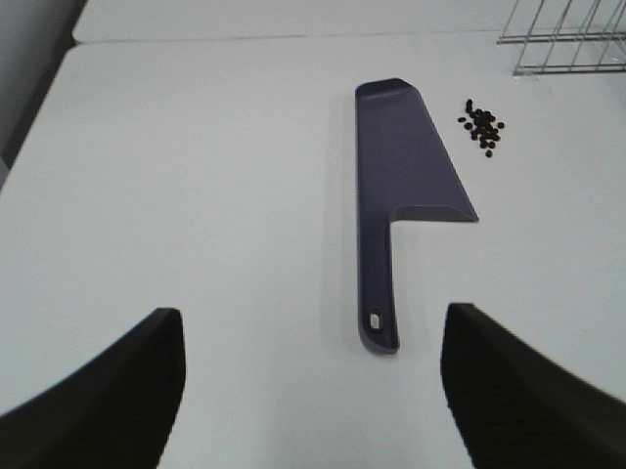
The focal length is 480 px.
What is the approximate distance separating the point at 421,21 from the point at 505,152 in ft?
0.811

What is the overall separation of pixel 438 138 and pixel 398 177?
0.236ft

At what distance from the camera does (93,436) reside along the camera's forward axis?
73mm

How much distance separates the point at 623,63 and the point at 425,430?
50.5cm

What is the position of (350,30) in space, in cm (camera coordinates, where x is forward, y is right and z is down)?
(62.6, 5.1, -23.6)

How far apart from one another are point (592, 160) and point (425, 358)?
0.278m

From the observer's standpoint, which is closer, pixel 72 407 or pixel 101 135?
pixel 72 407

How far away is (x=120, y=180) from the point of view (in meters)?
0.470

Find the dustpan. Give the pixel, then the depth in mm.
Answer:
[400, 176], 460 mm

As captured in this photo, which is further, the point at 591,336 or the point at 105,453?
the point at 591,336

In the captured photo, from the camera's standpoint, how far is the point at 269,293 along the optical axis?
1.295 ft

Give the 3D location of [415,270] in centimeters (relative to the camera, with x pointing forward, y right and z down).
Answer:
(40.8, 8.8, 4.8)

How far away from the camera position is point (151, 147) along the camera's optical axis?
0.498 metres

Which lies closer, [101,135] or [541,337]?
[541,337]

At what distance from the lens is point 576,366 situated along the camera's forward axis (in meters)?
0.360

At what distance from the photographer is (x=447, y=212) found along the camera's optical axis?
0.437m

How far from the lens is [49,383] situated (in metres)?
0.350

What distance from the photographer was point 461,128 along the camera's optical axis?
0.511 m
